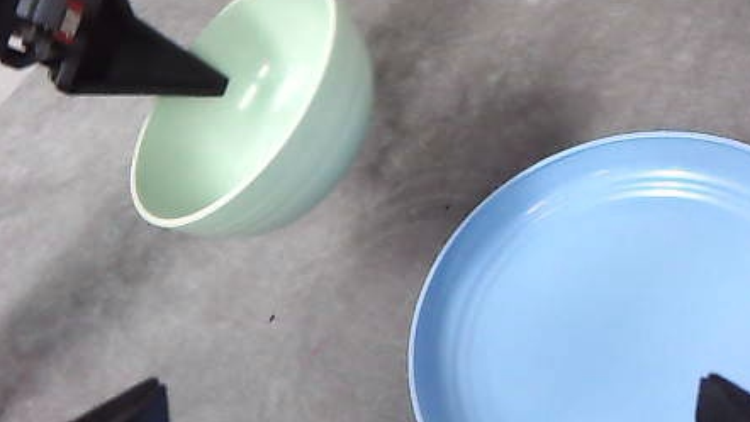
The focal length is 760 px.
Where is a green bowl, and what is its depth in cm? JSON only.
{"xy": [194, 161], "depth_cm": 41.0}
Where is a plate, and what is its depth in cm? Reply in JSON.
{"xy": [643, 263], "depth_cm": 36.3}
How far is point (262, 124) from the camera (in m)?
0.42
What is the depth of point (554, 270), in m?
0.38
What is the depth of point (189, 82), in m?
0.40
